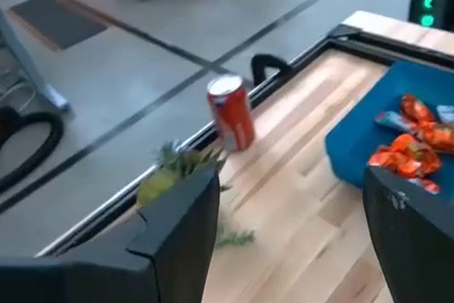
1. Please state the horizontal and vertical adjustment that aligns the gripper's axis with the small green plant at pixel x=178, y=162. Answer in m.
0.124m to the left, 0.174m down
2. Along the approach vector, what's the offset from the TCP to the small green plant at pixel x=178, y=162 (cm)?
approximately 36.5cm
